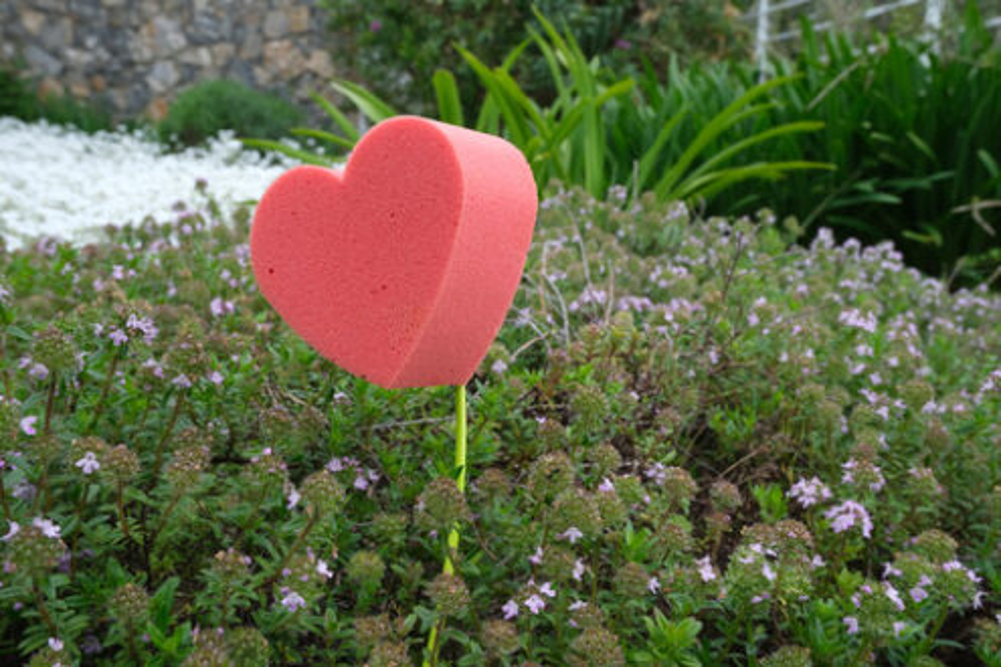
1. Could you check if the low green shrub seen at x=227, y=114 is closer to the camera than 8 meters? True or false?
True.
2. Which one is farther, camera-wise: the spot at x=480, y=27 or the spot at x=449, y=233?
The spot at x=480, y=27.
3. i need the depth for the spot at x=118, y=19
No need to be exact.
Estimated at 4.2 meters.
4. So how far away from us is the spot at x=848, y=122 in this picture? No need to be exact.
The camera is 1.9 meters from the spot at x=848, y=122.
